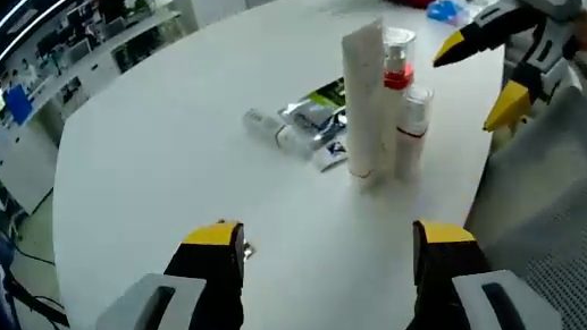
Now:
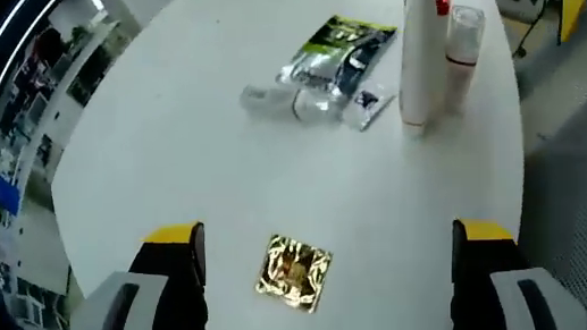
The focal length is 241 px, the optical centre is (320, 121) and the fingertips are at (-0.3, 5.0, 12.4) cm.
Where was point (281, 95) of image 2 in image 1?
[272, 123]
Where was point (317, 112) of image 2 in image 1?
[293, 145]
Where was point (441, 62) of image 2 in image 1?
[391, 130]
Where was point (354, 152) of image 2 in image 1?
[309, 189]
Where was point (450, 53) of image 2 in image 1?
[398, 123]
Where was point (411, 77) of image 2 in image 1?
[351, 135]
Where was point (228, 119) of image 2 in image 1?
[227, 133]
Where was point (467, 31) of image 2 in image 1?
[413, 106]
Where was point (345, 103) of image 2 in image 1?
[319, 146]
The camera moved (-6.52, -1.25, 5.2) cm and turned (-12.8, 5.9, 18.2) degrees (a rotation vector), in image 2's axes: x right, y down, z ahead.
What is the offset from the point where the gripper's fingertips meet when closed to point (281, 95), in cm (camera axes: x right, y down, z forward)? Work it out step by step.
Same point in image 1: (272, 123)
Lens distortion: small
Without the rotation = (272, 123) rotated by (12.8, -5.9, -18.2) degrees = (239, 88)
Parallax in x = 239 - 281 = -42 px
Pixels from centre = 239 - 320 = -81 px
Depth = (focal length · move right - pixels from centre · move ahead) / parallax = (241 · (-6.52) - (-81) · 5.2) / (-42) = (-1571.32 - (-421.2)) / (-42) = -1150.12 / (-42) = 27.4 cm
Right of the camera ≈ -4.6 cm
Down from the camera ≈ -3.0 cm
From the fingertips = (right, down, depth) - fingertips = (-4.6, -3.0, 27.4) - (-0.3, 5.0, 12.4) = (-4.3, -8.0, 15.0) cm
Would closing now pinch that exact spot? no
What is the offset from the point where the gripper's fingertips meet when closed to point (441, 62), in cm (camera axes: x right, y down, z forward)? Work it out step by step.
Same point in image 1: (391, 130)
Lens distortion: too large to triangulate
Estimated depth ≈ 16.0 cm
Right of the camera ≈ 9.0 cm
Down from the camera ≈ -4.4 cm
From the fingertips = (right, down, depth) - fingertips = (9.0, -4.4, 16.0) - (-0.3, 5.0, 12.4) = (9.3, -9.4, 3.6) cm
Would closing now pinch that exact spot? no
